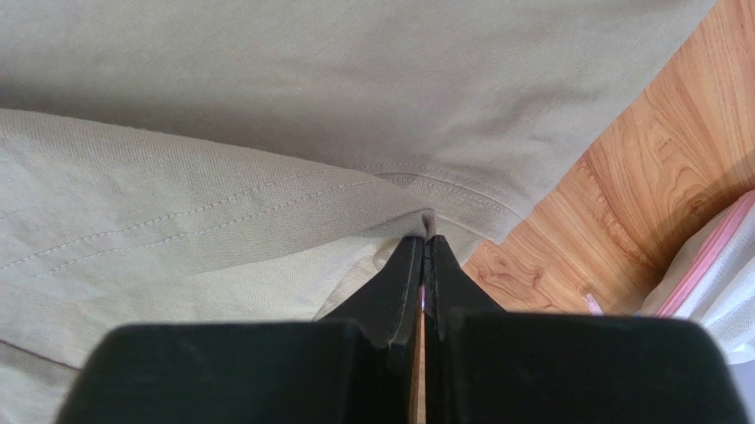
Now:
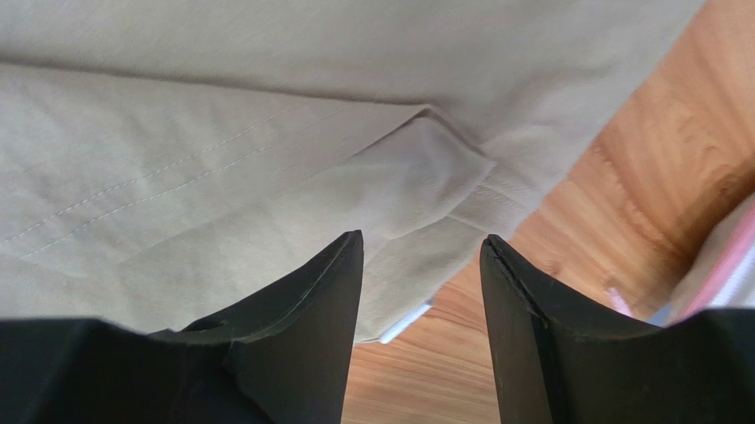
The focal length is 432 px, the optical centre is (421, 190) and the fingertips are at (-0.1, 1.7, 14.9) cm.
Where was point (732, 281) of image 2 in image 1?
[697, 292]
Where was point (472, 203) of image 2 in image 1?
[472, 210]
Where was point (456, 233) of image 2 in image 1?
[455, 237]
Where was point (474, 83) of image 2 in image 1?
[481, 99]
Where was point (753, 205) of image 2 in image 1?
[720, 223]
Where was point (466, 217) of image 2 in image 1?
[465, 223]
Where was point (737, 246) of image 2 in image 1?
[703, 260]
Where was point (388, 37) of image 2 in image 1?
[406, 52]
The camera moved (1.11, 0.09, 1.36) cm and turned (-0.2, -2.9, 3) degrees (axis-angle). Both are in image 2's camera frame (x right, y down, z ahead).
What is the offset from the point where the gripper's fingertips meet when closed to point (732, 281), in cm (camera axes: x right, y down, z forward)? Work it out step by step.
In image 1: (697, 292)
Lens distortion: small
Corrected for the turn = (697, 292) rotated by (0.2, 2.9, -3) degrees = (734, 278)
Shift in y = 278 − 281 = -3 px, too small to triangulate
Depth ≈ 24.6 cm
Right of the camera ≈ 18.0 cm
Down from the camera ≈ 5.3 cm
Offset = (right, down, depth) − fingertips = (18.0, 5.3, 24.6) − (-0.1, 1.7, 14.9) = (18.1, 3.6, 9.7) cm
Is that point where the fingertips would close? no
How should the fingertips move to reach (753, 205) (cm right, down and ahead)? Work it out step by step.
In image 1: (720, 223)
Lens distortion: small
Corrected for the turn = (720, 223) rotated by (0.2, 2.9, -3) degrees = (755, 206)
Shift in x = 755 − 753 = 2 px, too small to triangulate
Depth ≈ 25.2 cm
Right of the camera ≈ 19.7 cm
Down from the camera ≈ 0.9 cm
Offset = (right, down, depth) − fingertips = (19.7, 0.9, 25.2) − (-0.1, 1.7, 14.9) = (19.8, -0.8, 10.3) cm
Is that point where the fingertips would close? no
